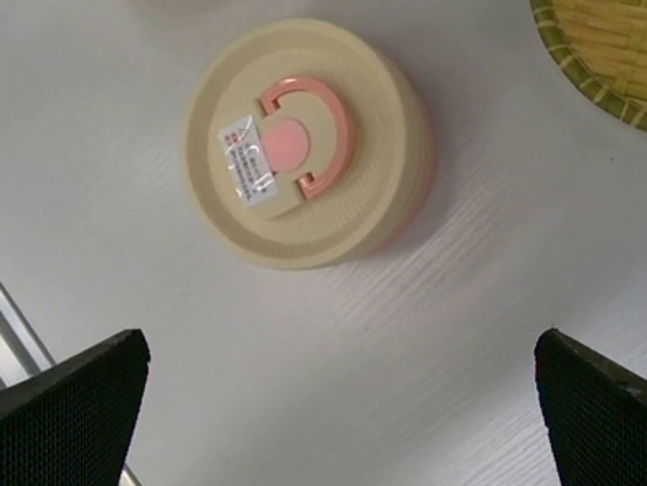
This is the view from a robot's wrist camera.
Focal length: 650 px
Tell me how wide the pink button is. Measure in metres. 0.021 m
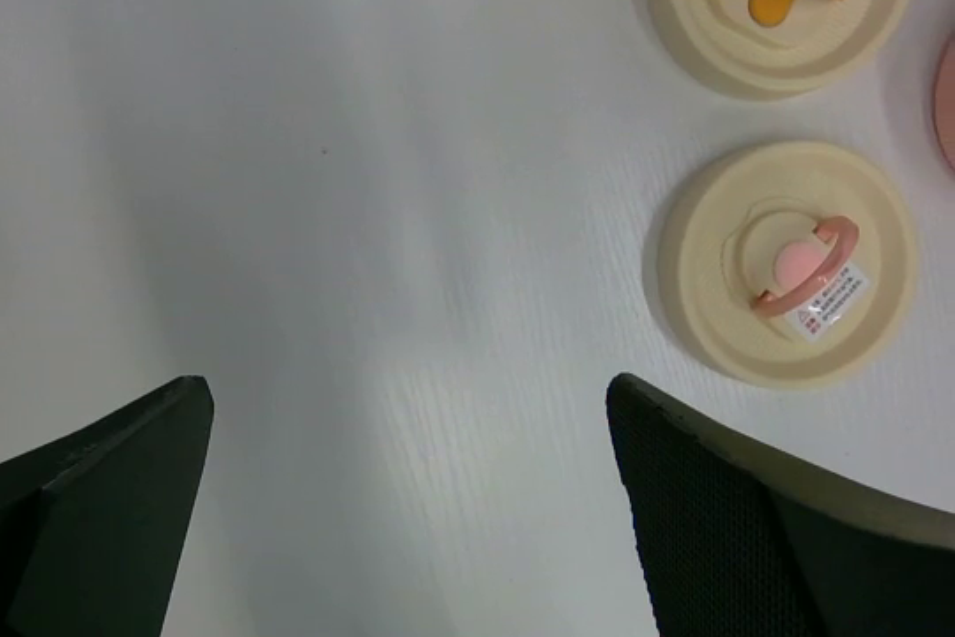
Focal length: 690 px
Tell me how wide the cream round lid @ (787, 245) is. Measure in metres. 0.121 m
